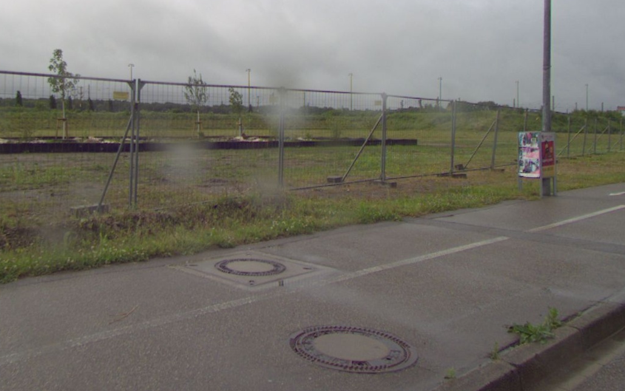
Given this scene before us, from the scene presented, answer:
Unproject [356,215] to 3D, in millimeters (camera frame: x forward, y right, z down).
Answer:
(8768, 578, 253)

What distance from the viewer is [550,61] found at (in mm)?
12812

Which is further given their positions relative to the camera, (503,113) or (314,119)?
(503,113)

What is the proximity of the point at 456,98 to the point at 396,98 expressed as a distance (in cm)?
314

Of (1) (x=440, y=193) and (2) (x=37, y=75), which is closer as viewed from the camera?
(2) (x=37, y=75)

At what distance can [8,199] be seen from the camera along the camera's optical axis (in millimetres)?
9952

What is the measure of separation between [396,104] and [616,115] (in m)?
27.6

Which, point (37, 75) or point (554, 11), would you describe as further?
point (554, 11)

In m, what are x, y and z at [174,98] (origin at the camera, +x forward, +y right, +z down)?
(8.56, -2.01, -1.35)

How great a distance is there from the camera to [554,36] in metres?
12.8

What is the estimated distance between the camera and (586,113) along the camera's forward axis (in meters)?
30.5

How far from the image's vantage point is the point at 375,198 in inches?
424

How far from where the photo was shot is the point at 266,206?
27.7 ft

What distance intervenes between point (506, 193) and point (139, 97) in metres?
7.35

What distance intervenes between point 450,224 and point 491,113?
11017 mm

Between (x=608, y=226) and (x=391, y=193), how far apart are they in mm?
3645

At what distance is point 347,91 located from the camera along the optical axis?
1256 centimetres

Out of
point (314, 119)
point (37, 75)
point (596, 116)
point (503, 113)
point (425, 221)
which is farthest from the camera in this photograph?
point (596, 116)

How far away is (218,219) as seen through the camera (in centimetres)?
756

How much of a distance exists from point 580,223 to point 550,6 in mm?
5171

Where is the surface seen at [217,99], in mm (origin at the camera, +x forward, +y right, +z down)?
(9513, -1519, -1472)

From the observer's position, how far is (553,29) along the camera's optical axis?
41.8ft

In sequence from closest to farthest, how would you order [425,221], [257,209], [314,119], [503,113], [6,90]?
[6,90] < [257,209] < [425,221] < [314,119] < [503,113]
